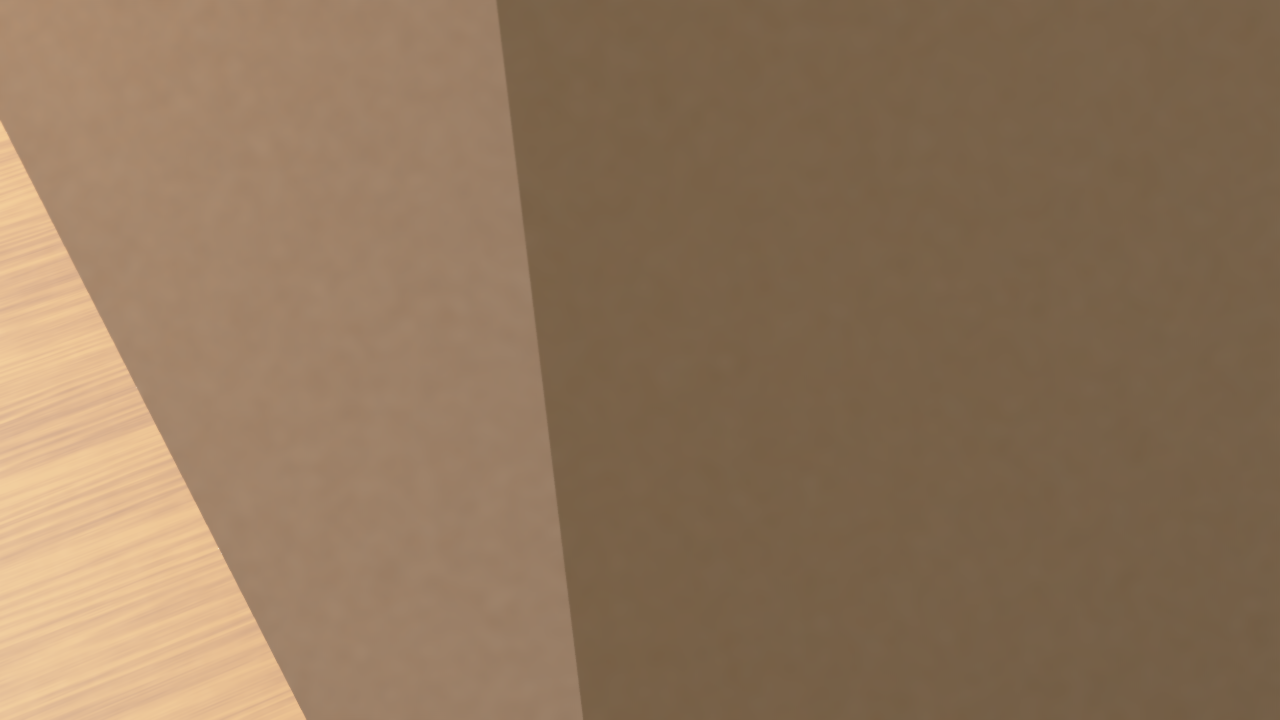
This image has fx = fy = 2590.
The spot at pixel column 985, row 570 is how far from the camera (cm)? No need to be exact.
22 cm
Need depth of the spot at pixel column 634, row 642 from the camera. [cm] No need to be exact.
21 cm
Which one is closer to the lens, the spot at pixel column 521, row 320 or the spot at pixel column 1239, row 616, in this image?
the spot at pixel column 521, row 320
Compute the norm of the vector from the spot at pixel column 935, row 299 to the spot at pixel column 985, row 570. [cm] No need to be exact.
3 cm
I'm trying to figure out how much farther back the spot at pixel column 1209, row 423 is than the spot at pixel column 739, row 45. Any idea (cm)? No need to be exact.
4 cm
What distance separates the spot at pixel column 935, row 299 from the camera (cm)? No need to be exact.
20 cm
